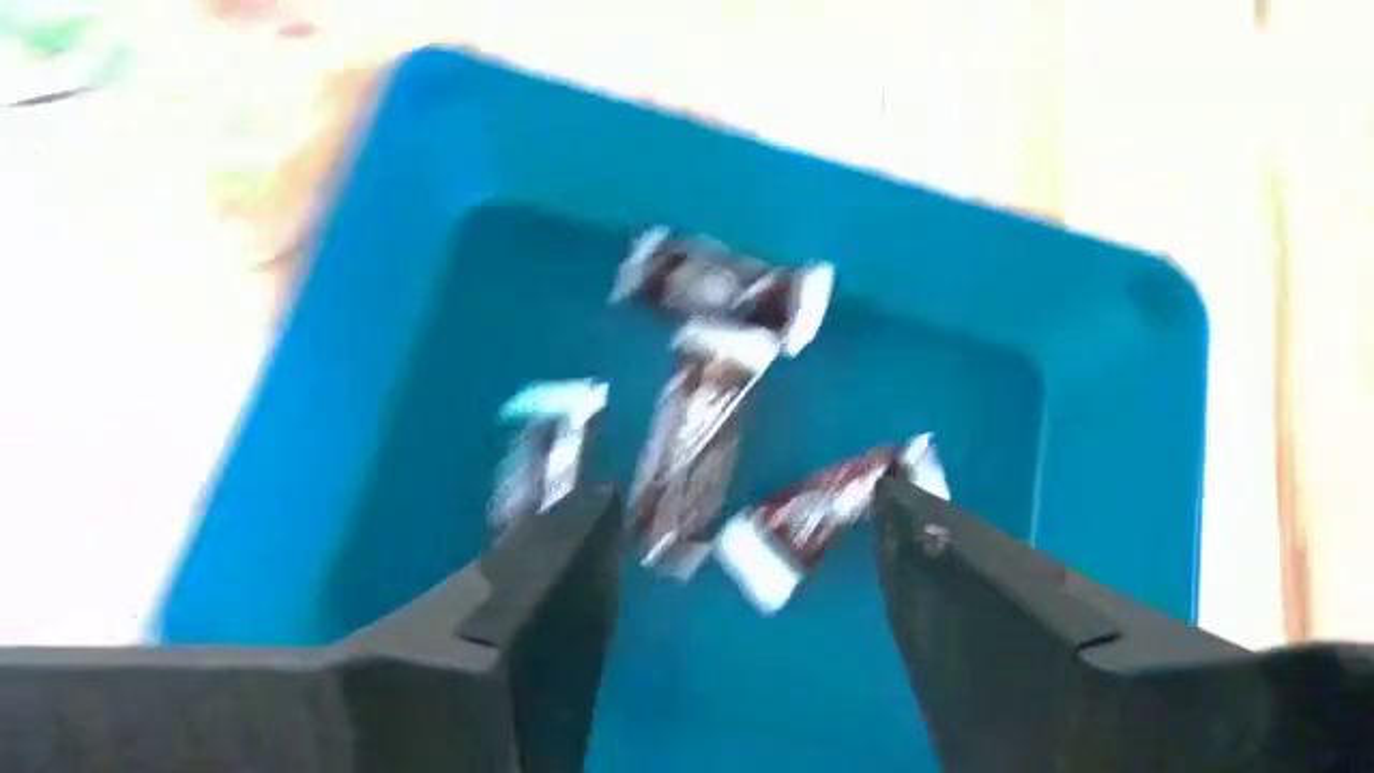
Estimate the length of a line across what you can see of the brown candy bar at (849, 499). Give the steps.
Physical size: about 8.7 cm
Endpoints: (734, 576), (931, 446)
Apparent size = sqrt((931 - 734)^2 + (576 - 446)^2) = 236 px
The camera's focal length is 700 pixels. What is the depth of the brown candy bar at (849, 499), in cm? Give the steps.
Distance from the camera = focal length * physical size / apparent size = 700 * 8.7 / 236 = 25.8 cm
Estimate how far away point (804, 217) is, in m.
0.23
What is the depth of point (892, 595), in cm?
9.6
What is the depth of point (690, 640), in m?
0.23
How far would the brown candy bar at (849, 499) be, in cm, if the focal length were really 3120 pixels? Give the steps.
Distance from the camera = focal length * physical size / apparent size = 3120 * 8.7 / 236 = 115.0 cm
